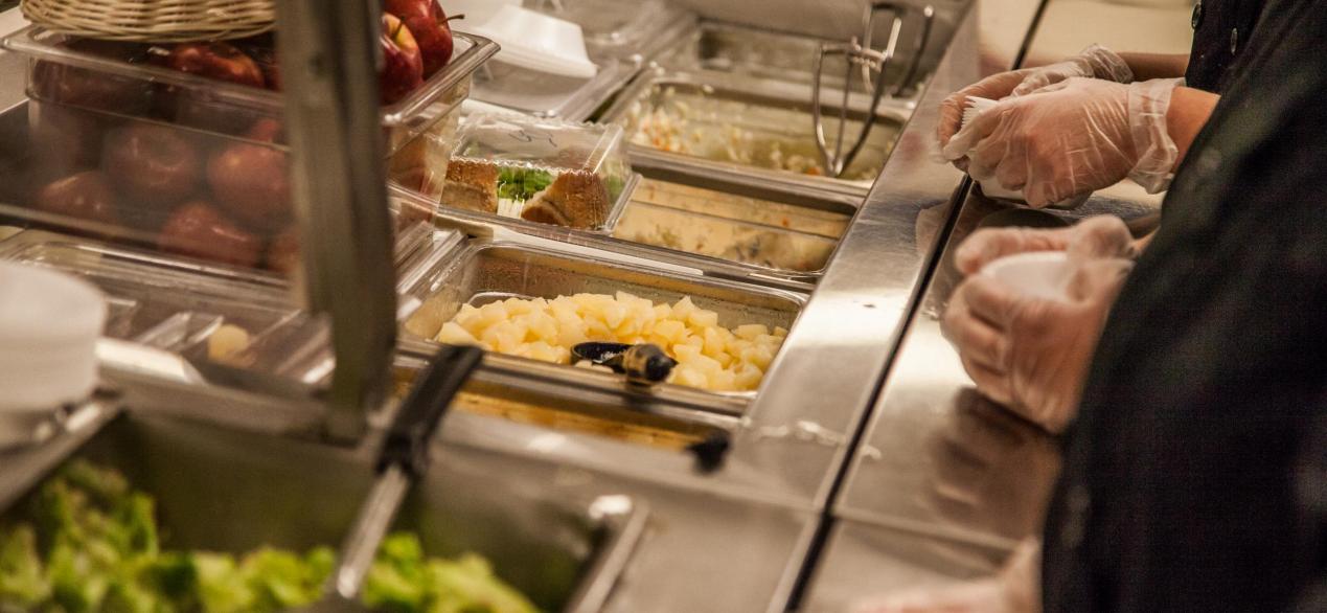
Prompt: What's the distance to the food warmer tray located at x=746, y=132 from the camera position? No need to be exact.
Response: 1.8 meters.

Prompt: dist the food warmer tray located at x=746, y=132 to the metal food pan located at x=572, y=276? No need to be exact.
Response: 0.5 meters.

